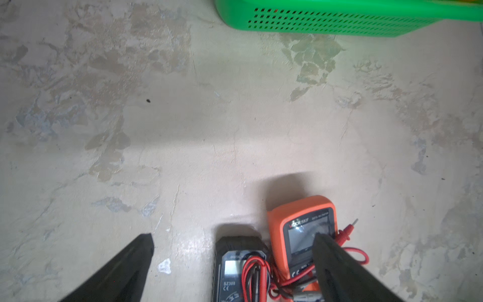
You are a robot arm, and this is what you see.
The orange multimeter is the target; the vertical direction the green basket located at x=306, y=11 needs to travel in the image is down.
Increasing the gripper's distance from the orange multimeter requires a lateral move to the left.
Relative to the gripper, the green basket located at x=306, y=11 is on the right.
